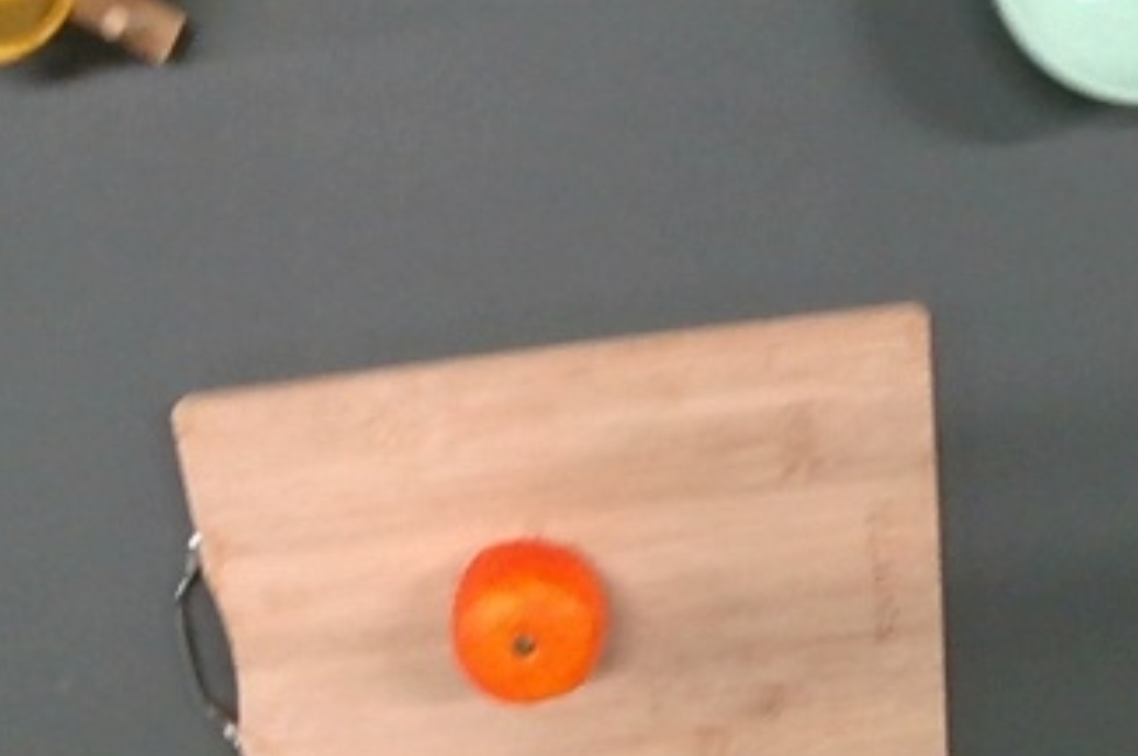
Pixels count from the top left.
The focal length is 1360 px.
If a robot planned a grasp for the wooden cutting board at column 740, row 470 assuming it was the size of the small bright orange fruit at column 530, row 593, would it overestimate or underestimate the object's width?
underestimate
Would you advise leaving a smaller empty area for the small bright orange fruit at column 530, row 593 than for the wooden cutting board at column 740, row 470 on a desk?
yes
Would the wooden cutting board at column 740, row 470 be cut away before the middle if you cropped the photo bit by bit from its left side?
no
